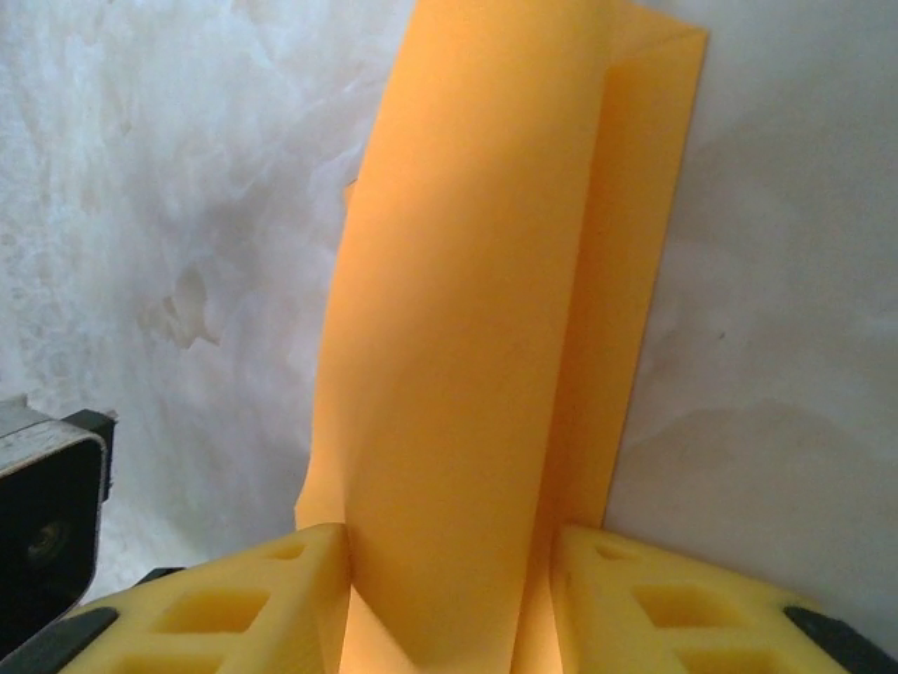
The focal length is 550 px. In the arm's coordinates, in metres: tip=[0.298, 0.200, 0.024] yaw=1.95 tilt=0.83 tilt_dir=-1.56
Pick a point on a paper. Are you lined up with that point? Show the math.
Paper: at (463, 282)
Where the gripper would land, going straight down: (453, 551)
Error right in the image ~ 0.001 m
Error up in the image ~ 0.045 m
Image right, in the arm's axes = (cos(yaw), sin(yaw)) = (cos(1.95), sin(1.95)) = (-0.370, 0.929)
Image up, in the arm's axes = (-sin(yaw), cos(yaw)) = (-0.929, -0.370)
Move = error right * image right + error up * image up = 0.001 * (-0.370, 0.929) + 0.045 * (-0.929, -0.370) = (-0.042, -0.016) m
New position = tip + move = (0.298, 0.200) + (-0.042, -0.016) = (0.256, 0.184) m
Distance to move = sqrt((-0.042)**2 + (-0.016)**2) = 0.045 m
Lined up (within 0.02 m)? 0.045 >= 0.02, so no
